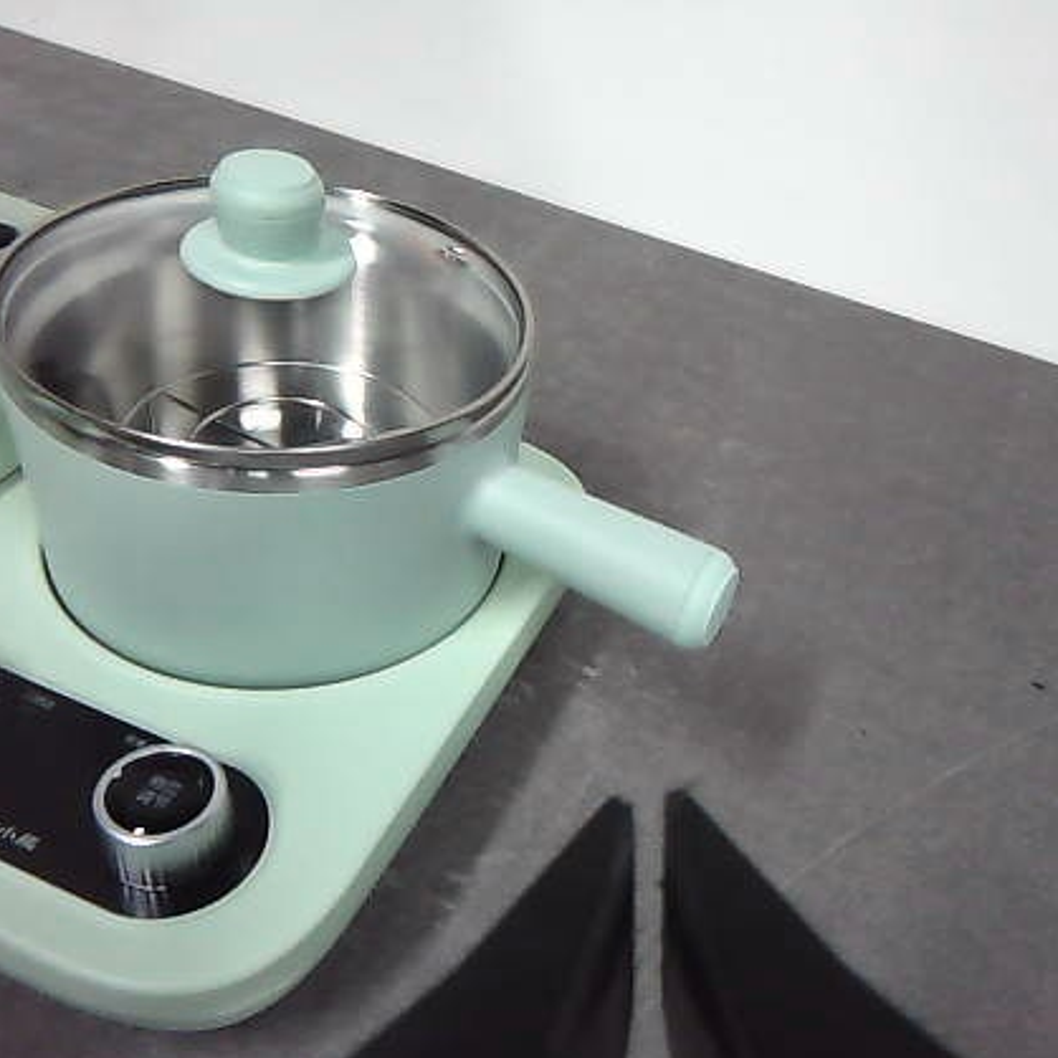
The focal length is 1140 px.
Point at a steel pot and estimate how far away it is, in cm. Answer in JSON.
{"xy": [264, 375], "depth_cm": 40.5}
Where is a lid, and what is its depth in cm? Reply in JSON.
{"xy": [193, 312], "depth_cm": 39.2}
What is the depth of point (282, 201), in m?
0.316
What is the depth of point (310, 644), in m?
0.343
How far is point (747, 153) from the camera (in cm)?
70.7
